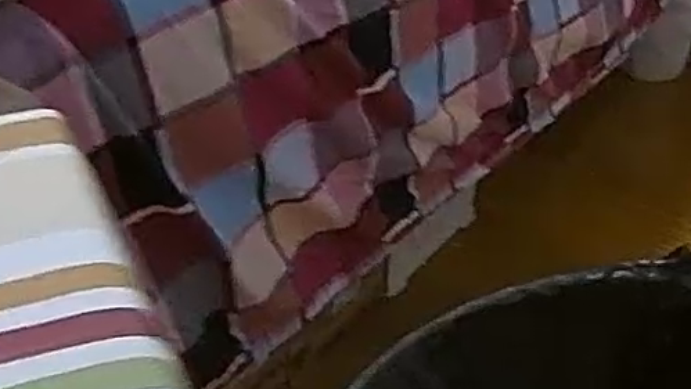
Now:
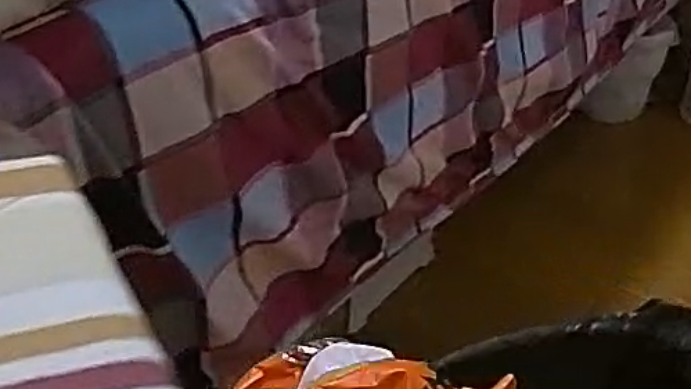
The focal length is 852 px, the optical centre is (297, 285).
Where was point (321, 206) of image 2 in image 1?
[351, 165]
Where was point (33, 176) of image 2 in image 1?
[27, 129]
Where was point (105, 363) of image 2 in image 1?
[85, 312]
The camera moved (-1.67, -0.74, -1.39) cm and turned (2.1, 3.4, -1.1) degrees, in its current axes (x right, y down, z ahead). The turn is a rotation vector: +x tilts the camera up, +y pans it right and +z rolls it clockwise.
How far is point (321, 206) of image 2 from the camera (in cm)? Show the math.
Match in image 1: (351, 165)
Lens distortion: small
With the camera's turn undone = (351, 165) rotated by (-2.1, -3.4, 1.1) degrees = (302, 197)
Shift in x = 302 - 321 = -19 px
Pixels from centre = 302 - 297 = 5 px
Depth = (focal length × move right - pixels from centre × move ahead) / shift = (852 × (-1.67) - 5 × (-1.39)) / (-19) = (-1422.84 - (-6.95)) / (-19) = -1415.89 / (-19) = 74.5 cm
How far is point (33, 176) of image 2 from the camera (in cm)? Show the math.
Match in image 1: (27, 129)
Lens distortion: too large to triangulate
Depth by eye ≈ 30.9 cm
